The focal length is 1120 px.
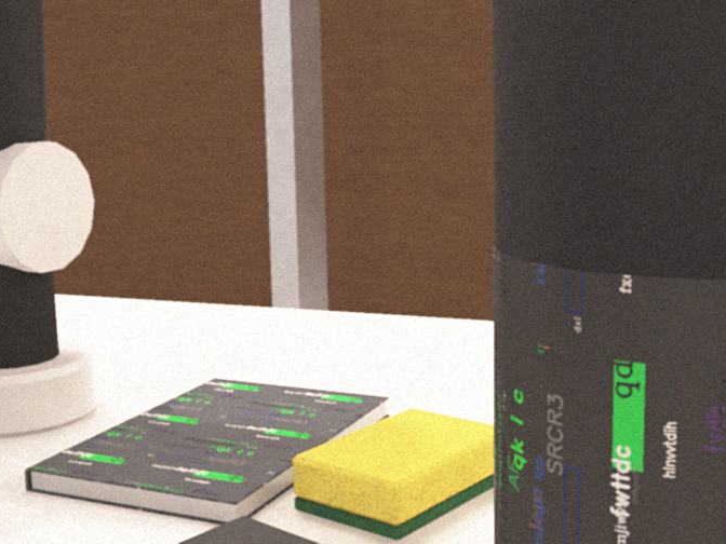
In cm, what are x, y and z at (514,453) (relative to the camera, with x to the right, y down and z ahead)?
(3.2, 3.9, 24.0)

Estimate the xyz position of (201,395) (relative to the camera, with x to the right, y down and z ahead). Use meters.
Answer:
(-0.093, 0.072, 0.646)

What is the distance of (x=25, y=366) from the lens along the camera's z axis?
625 millimetres

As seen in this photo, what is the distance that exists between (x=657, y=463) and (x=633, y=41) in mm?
79

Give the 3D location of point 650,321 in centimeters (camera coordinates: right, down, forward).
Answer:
(5.4, 0.9, 21.0)

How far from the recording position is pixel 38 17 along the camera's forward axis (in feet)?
2.014

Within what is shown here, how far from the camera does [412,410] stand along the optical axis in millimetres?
562

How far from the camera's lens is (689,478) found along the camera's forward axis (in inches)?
8.37

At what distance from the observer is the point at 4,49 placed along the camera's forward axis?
59.7 centimetres

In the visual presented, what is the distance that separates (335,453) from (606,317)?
301 mm

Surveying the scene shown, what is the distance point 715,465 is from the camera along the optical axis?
21.1 cm

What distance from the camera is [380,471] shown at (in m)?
0.479

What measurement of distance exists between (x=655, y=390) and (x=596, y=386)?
1.1cm

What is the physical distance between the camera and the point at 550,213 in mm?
221

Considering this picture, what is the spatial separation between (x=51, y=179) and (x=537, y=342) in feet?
1.450

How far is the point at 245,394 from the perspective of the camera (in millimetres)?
646

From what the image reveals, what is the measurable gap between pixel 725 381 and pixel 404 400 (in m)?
0.464
